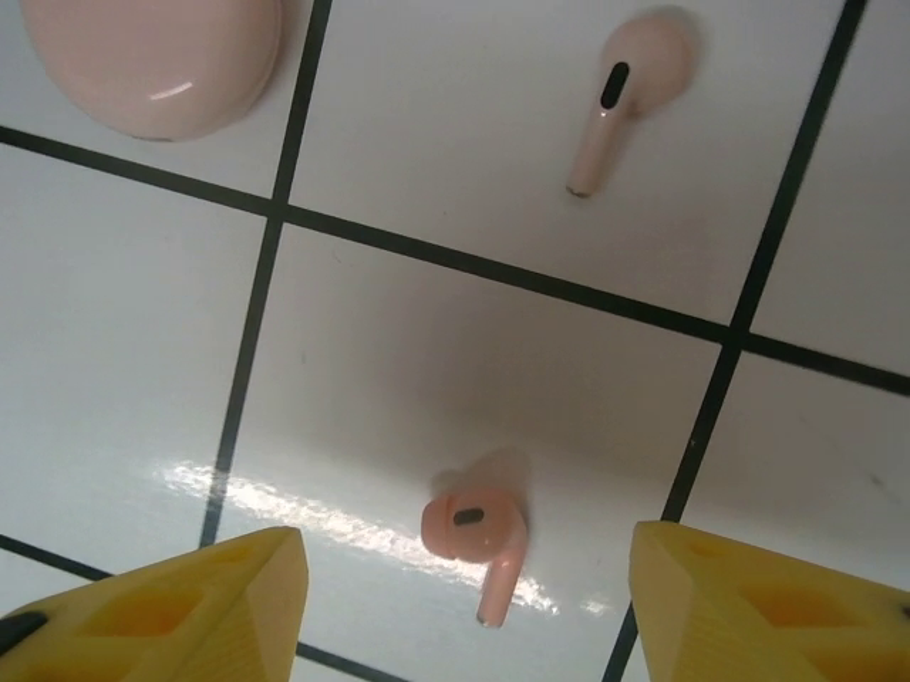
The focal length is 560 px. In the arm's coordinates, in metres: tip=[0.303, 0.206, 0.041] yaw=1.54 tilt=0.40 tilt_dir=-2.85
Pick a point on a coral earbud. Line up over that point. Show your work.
Coral earbud: pixel (477, 532)
Going straight down, the gripper lands at: (479, 510)
Error right in the picture ≈ 0.000 m
Error up in the picture ≈ -0.004 m
Picture right, in the arm's axes = (cos(yaw), sin(yaw)) = (cos(1.54), sin(1.54)) = (0.031, 1.000)
Picture up, in the arm's axes = (-sin(yaw), cos(yaw)) = (-1.000, 0.031)
Move = error right × picture right + error up × picture up = 0.000 × (0.031, 1.000) + (-0.004) × (-1.000, 0.031) = (0.004, 0.000) m
New position = tip + move = (0.303, 0.206) + (0.004, 0.000) = (0.307, 0.206) m
Distance to move = √(0.004² + 0.000²) = 0.004 m
Lined up to begin with (within 0.02 m)? 0.004 < 0.02, so yes
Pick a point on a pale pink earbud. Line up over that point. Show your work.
Pale pink earbud: pixel (626, 85)
Going straight down, the gripper lands at: (479, 510)
Error right in the picture ≈ 0.029 m
Error up in the picture ≈ 0.079 m
Picture right, in the arm's axes = (cos(yaw), sin(yaw)) = (cos(1.54), sin(1.54)) = (0.031, 1.000)
Picture up, in the arm's axes = (-sin(yaw), cos(yaw)) = (-1.000, 0.031)
Move = error right × picture right + error up × picture up = 0.029 × (0.031, 1.000) + 0.079 × (-1.000, 0.031) = (-0.078, 0.031) m
New position = tip + move = (0.303, 0.206) + (-0.078, 0.031) = (0.225, 0.237) m
Distance to move = √((-0.078)² + 0.031²) = 0.084 m
Lined up to begin with (within 0.02 m)? 0.084 ≥ 0.02, so no
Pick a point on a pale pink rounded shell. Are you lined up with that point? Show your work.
Pale pink rounded shell: pixel (157, 57)
Going straight down, the gripper lands at: (479, 510)
Error right in the picture ≈ -0.057 m
Error up in the picture ≈ 0.088 m
Picture right, in the arm's axes = (cos(yaw), sin(yaw)) = (cos(1.54), sin(1.54)) = (0.031, 1.000)
Picture up, in the arm's axes = (-sin(yaw), cos(yaw)) = (-1.000, 0.031)
Move = error right × picture right + error up × picture up = -0.057 × (0.031, 1.000) + 0.088 × (-1.000, 0.031) = (-0.090, -0.054) m
New position = tip + move = (0.303, 0.206) + (-0.090, -0.054) = (0.213, 0.152) m
Distance to move = √((-0.090)² + (-0.054)²) = 0.105 m
Lined up (within 0.02 m)? 0.105 ≥ 0.02, so no
